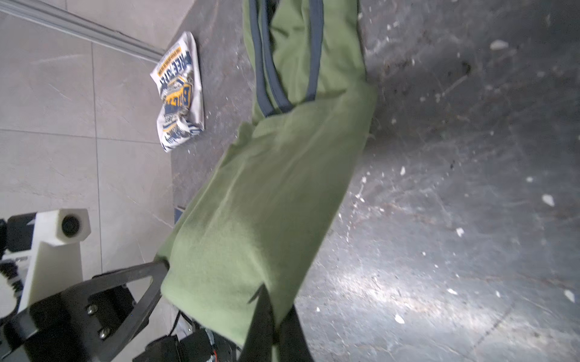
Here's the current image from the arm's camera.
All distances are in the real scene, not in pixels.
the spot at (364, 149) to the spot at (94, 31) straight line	79.9 cm
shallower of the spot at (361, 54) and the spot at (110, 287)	The spot at (110, 287)
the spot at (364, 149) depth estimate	21.4 cm
